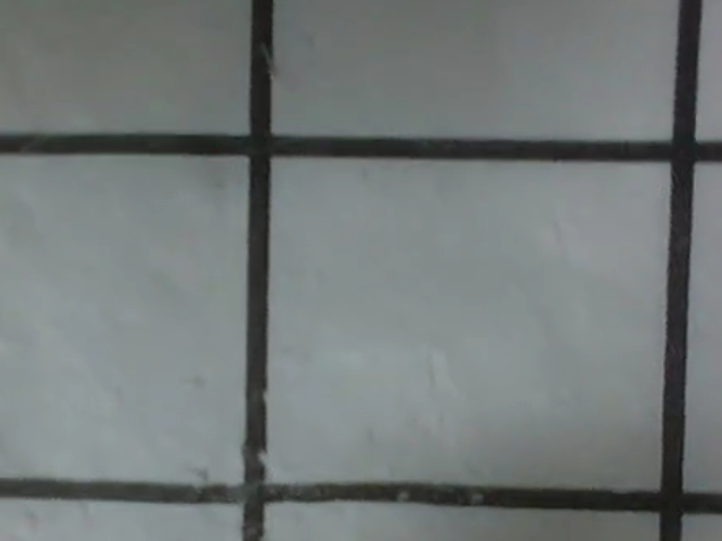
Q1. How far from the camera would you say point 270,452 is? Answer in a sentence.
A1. Measured from the camera, point 270,452 is 16.9 centimeters away.

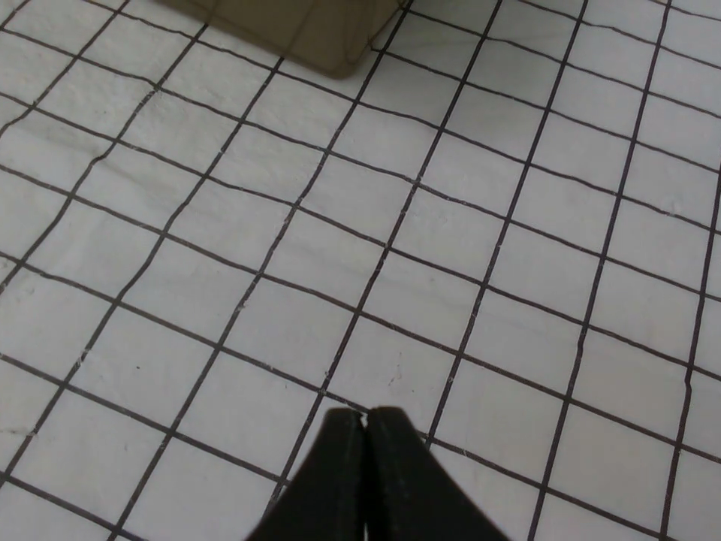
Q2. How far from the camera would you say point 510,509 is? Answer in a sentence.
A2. Measured from the camera, point 510,509 is 26.8 centimeters away.

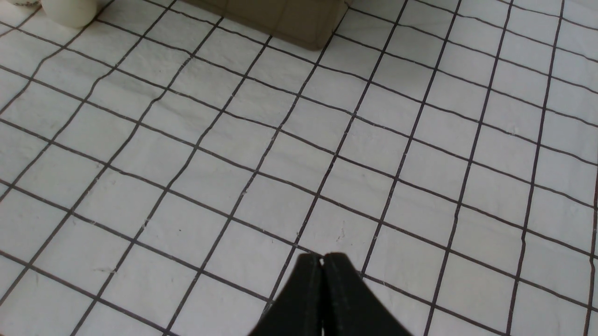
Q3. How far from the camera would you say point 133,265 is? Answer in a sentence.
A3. Measured from the camera, point 133,265 is 26.7 centimeters away.

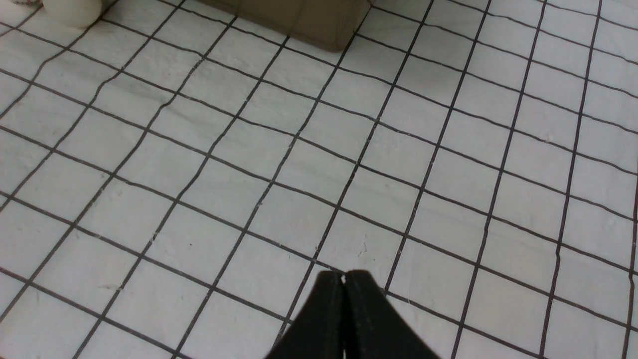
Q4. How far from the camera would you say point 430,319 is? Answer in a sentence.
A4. Measured from the camera, point 430,319 is 27.1 centimeters away.

